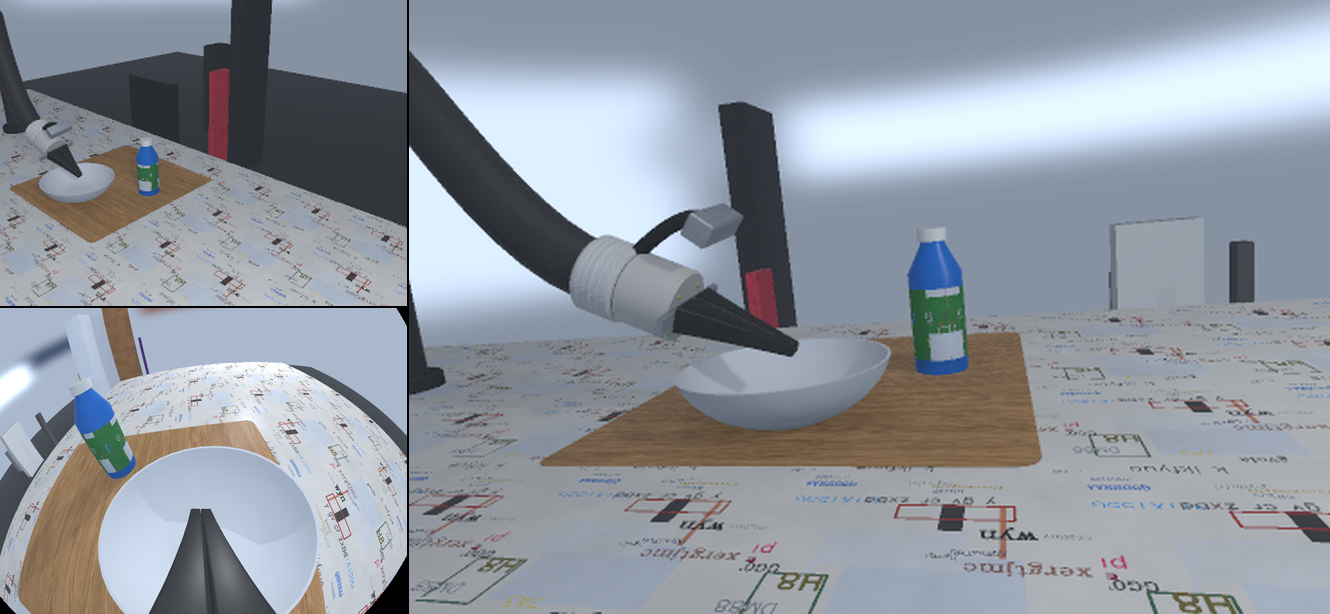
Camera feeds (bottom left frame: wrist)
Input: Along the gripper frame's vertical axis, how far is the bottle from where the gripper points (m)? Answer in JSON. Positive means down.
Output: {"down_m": -0.048}
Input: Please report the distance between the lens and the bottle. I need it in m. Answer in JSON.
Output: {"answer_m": 0.166}
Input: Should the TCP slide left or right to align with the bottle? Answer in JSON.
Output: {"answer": "left"}
